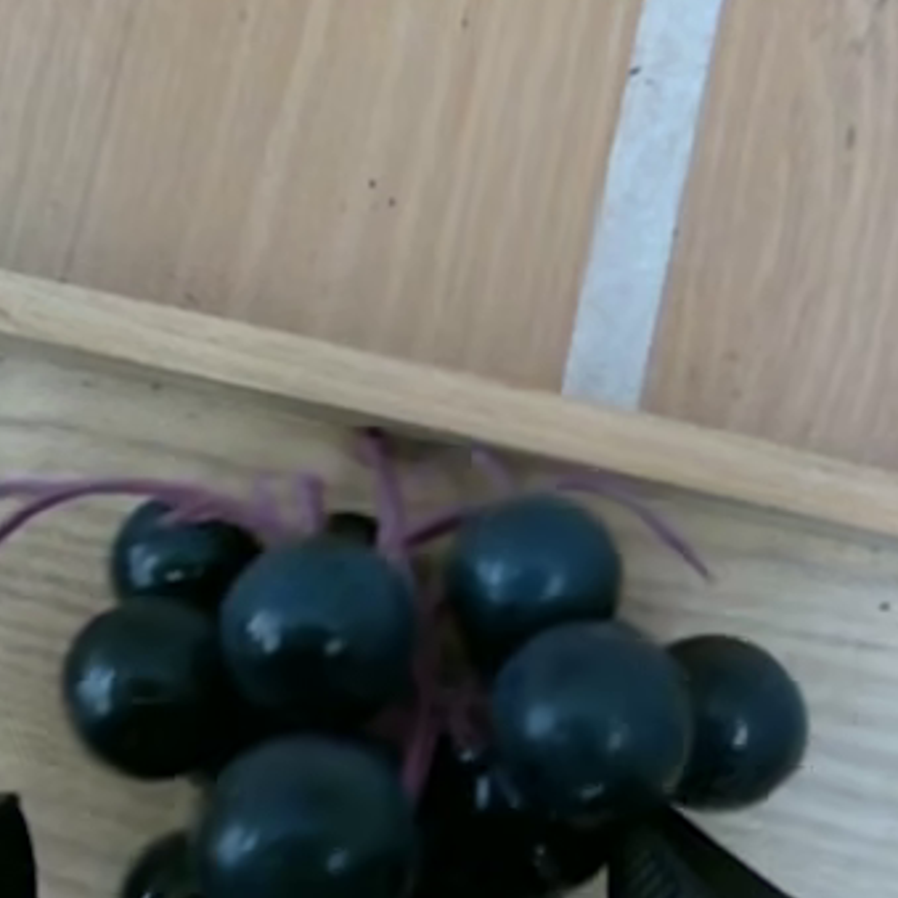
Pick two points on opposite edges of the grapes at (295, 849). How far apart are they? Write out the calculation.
True size ≈ 1.9 cm
Edge pixels: (197, 861), (416, 836)
Size in pixels = sqrt((416 - 197)^2 + (861 - 836)^2) = 220 px
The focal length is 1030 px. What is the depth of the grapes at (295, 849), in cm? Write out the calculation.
Depth = focal length * true size / size in pixels = 1030 * 1.9 / 220 = 8.9 cm
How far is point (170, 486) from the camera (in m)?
0.152
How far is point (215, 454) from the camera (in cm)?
15.2
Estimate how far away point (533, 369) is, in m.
0.159
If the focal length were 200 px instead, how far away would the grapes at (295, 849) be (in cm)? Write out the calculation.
Depth = focal length * true size / size in pixels = 200 * 1.9 / 220 = 1.7 cm
